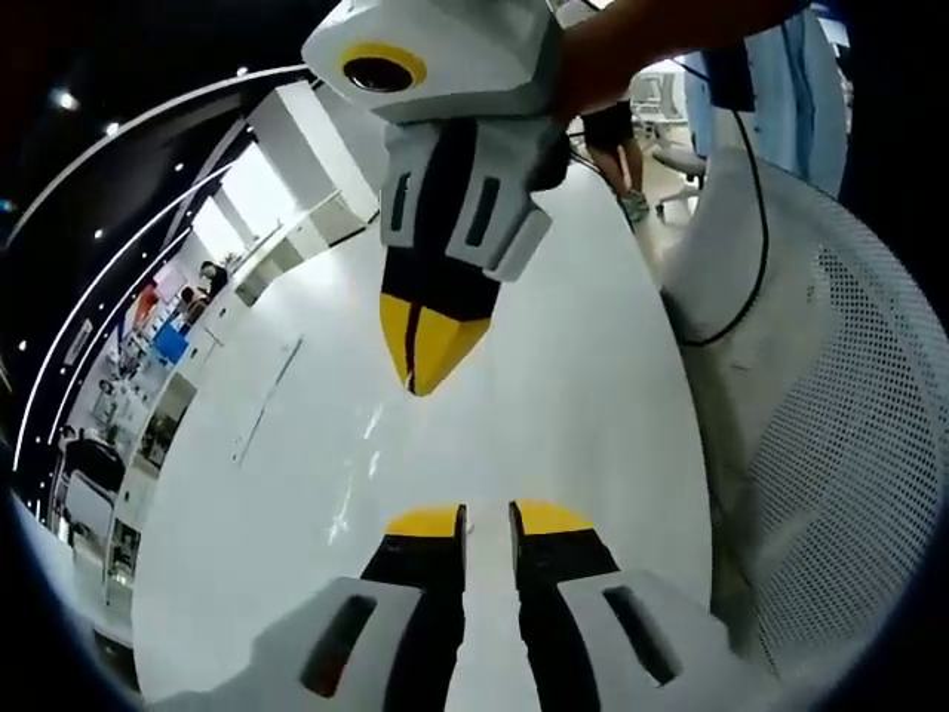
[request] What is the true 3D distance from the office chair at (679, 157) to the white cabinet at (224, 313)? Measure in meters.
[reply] 3.185 meters
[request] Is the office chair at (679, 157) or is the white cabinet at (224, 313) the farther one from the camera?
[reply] The white cabinet
